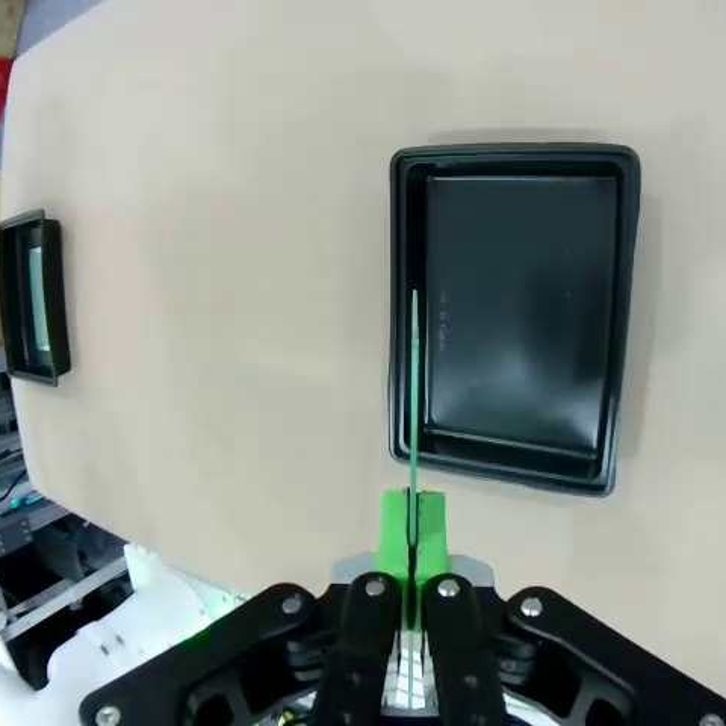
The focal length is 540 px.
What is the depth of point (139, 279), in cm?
44.4
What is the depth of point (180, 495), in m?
0.480
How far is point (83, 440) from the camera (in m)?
0.536
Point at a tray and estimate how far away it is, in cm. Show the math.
Position in the image: (513, 235)
Opposite edges: (511, 480), (516, 146)
Span in the image = sqrt((516 - 511)^2 + (480 - 146)^2) = 334 px
Actual span: about 19.0 cm
Distance = focal length * actual span / span in the image = 540 * 19.0 / 334 = 30.7 cm
